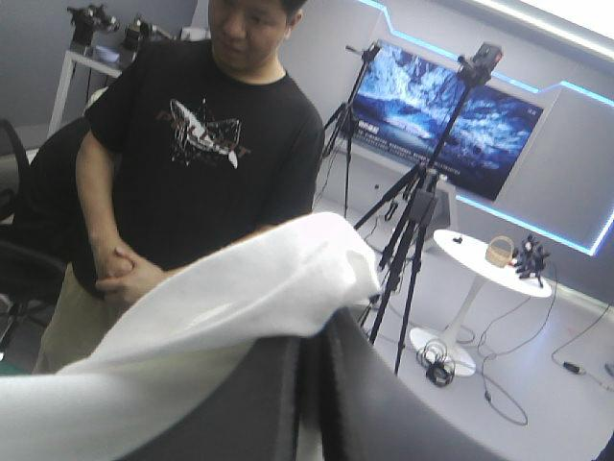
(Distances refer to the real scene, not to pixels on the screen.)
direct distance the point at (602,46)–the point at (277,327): 543 cm
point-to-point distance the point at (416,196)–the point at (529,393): 204 cm
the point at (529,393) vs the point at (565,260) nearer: the point at (529,393)
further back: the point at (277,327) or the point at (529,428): the point at (529,428)
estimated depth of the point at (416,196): 175 cm
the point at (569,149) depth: 484 cm
